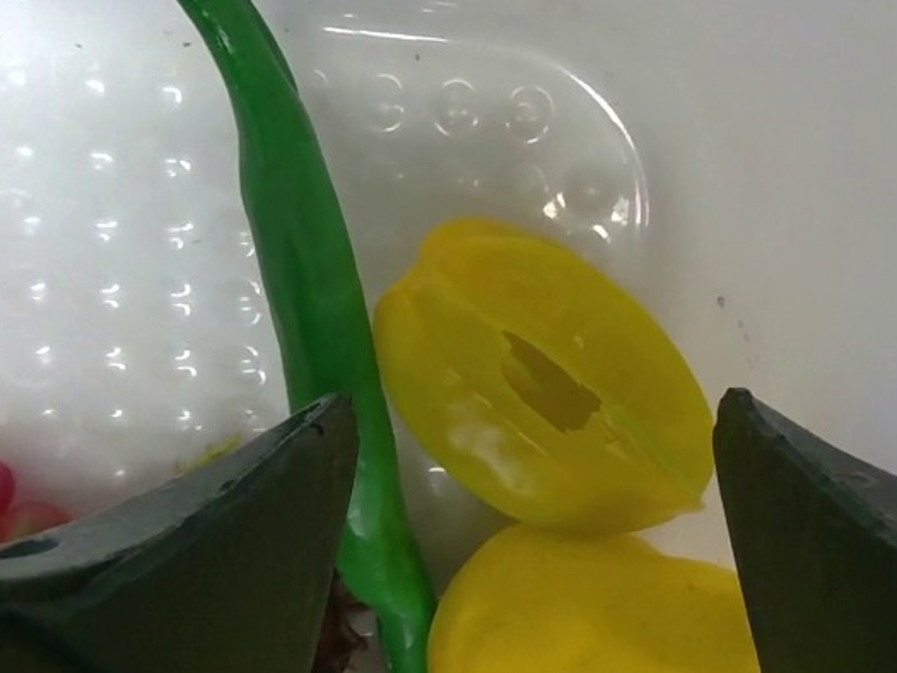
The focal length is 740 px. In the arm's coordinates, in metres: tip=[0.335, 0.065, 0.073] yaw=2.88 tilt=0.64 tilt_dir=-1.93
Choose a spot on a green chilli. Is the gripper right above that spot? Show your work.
Green chilli: pixel (294, 246)
Spot straight below the gripper: (532, 395)
Error right in the image: about -0.048 m
Error up in the image: about 0.032 m
Image right, in the arm's axes = (cos(yaw), sin(yaw)) = (cos(2.88), sin(2.88)) = (-0.966, 0.259)
Image up, in the arm's axes = (-sin(yaw), cos(yaw)) = (-0.259, -0.966)
Move = error right * image right + error up * image up = -0.048 * (-0.966, 0.259) + 0.032 * (-0.259, -0.966) = (0.038, -0.043) m
Target = tip + move = (0.335, 0.065) + (0.038, -0.043) = (0.373, 0.022) m
Length of the move = sqrt(0.038^2 + (-0.043)^2) = 0.057 m
Lined up (within 0.02 m)? 0.057 >= 0.02, so no
